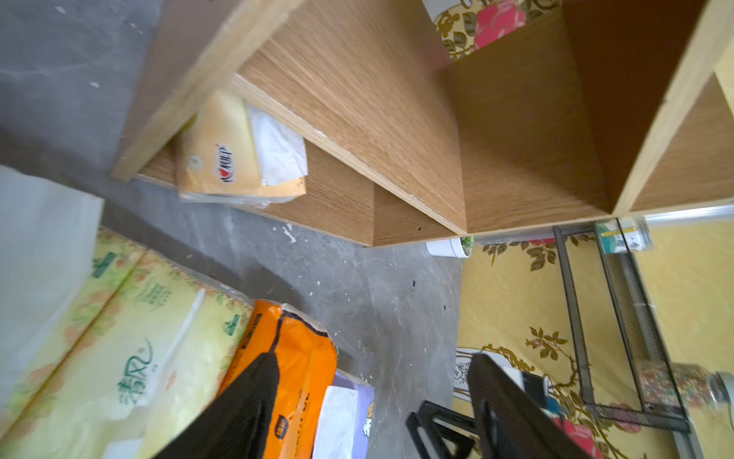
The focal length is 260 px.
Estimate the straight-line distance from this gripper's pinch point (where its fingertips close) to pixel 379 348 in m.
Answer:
0.368

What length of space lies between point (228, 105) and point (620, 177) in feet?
1.021

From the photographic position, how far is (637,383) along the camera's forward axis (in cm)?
45.0

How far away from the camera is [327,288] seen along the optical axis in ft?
1.170

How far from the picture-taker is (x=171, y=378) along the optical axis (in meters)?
0.164

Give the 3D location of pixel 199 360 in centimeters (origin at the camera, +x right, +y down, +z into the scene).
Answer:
(-11.9, 9.0, 18.0)

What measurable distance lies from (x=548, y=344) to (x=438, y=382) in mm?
313

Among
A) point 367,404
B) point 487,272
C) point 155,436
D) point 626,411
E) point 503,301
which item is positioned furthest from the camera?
point 487,272

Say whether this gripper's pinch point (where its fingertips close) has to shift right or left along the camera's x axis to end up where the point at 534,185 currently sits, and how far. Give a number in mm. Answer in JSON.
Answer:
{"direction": "right", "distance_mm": 193}

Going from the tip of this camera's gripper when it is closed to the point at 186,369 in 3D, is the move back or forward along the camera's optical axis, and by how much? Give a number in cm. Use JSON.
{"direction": "forward", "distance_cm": 7.7}

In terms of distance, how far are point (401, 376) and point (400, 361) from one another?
2.5 centimetres

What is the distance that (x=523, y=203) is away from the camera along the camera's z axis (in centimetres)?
30.1

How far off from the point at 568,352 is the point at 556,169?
559 millimetres

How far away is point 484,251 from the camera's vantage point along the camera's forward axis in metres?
0.910

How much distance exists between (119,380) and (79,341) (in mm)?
28

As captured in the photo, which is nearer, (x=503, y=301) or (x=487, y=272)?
(x=503, y=301)

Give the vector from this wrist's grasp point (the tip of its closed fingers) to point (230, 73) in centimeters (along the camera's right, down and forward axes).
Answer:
(-5.4, -10.5, 0.5)

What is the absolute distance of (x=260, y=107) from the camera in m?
0.120

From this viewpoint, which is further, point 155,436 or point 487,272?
point 487,272

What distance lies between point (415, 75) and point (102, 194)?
0.288m

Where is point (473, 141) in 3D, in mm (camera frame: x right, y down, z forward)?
(146, -106, 356)

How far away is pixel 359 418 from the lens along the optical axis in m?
0.279

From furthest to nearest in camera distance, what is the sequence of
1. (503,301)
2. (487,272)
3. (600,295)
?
(487,272)
(503,301)
(600,295)

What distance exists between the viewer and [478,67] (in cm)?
37.9

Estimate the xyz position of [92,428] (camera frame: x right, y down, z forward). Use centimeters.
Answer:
(-14.5, 10.1, 13.4)

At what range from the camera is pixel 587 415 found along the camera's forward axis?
547mm

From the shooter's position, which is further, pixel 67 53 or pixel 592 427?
pixel 592 427
